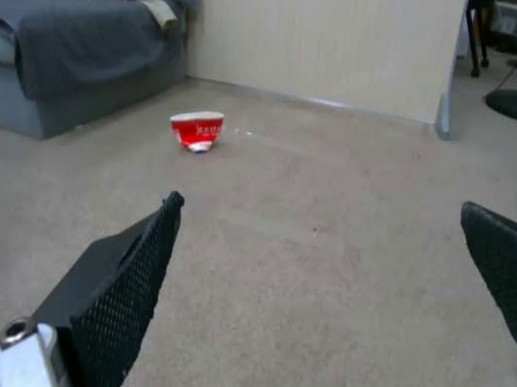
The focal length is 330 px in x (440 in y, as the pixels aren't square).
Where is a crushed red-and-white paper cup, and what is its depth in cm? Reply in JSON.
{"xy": [197, 130], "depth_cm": 98.9}
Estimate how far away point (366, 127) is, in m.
1.271
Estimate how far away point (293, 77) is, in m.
1.452
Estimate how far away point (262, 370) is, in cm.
47.9
